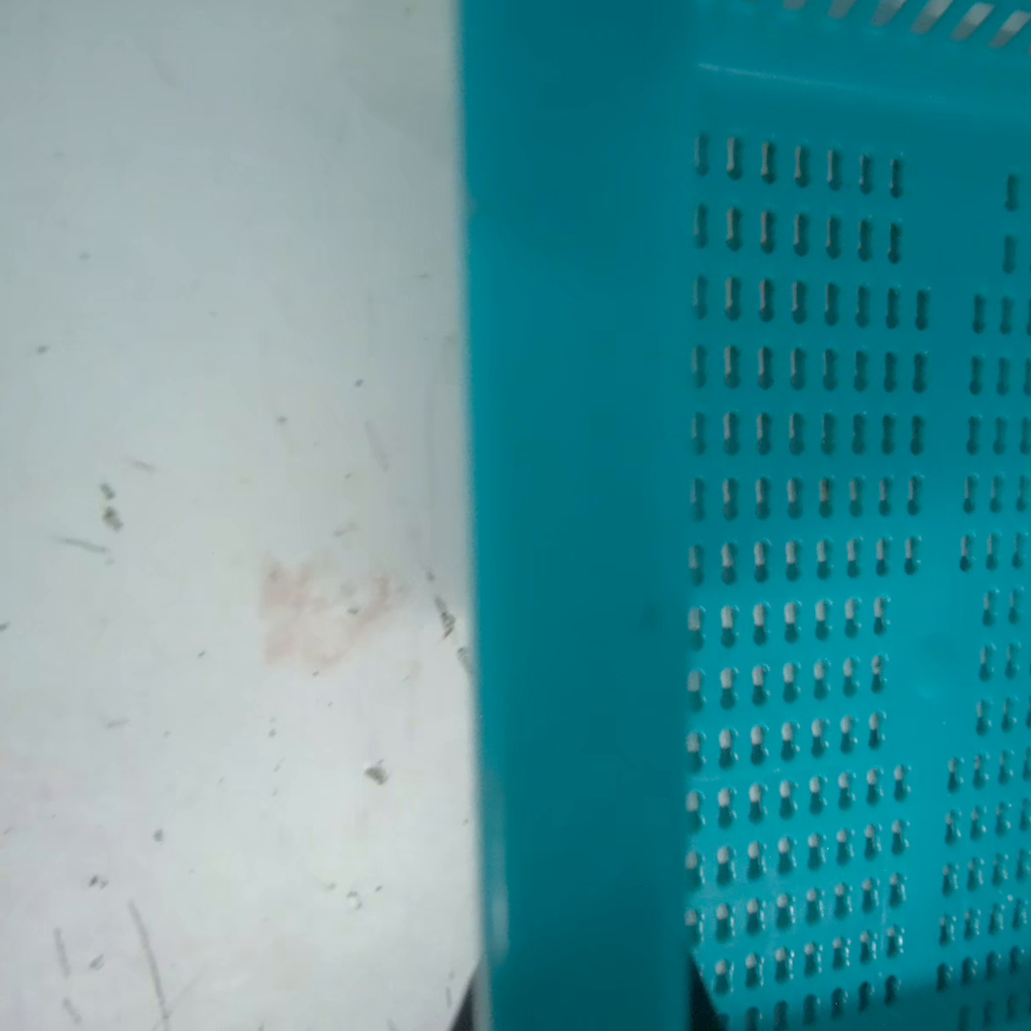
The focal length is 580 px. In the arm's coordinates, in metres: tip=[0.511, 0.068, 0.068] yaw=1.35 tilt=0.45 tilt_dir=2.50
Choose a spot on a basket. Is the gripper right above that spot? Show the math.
Basket: pixel (930, 284)
Spot straight below the gripper: (525, 736)
Gap right in the image ≈ 0.098 m
Gap up in the image ≈ 0.105 m
Image right, in the arm's axes = (cos(yaw), sin(yaw)) = (cos(1.35), sin(1.35)) = (0.219, 0.976)
Image up, in the arm's axes = (-sin(yaw), cos(yaw)) = (-0.976, 0.219)
Move = gap right · image right + gap up · image up = 0.098 · (0.219, 0.976) + 0.105 · (-0.976, 0.219) = (-0.081, 0.119) m
New position = tip + move = (0.511, 0.068) + (-0.081, 0.119) = (0.430, 0.187) m
Length of the move = √((-0.081)² + 0.119²) = 0.144 m
Lined up (within 0.02 m)? 0.144 ≥ 0.02, so no
